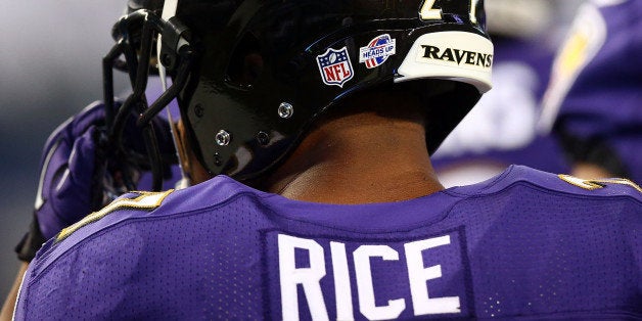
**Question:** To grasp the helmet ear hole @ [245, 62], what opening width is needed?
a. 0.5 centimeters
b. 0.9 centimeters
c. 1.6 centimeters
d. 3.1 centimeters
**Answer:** d. 3.1 centimeters

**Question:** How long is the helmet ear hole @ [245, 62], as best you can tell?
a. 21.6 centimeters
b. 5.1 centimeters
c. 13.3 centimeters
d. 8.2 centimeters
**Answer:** b. 5.1 centimeters

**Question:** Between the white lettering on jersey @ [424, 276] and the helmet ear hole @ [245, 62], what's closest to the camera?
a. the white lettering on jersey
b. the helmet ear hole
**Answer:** a. the white lettering on jersey

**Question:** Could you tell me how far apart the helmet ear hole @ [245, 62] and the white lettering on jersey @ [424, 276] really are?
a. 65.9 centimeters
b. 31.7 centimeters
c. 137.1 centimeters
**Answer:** b. 31.7 centimeters

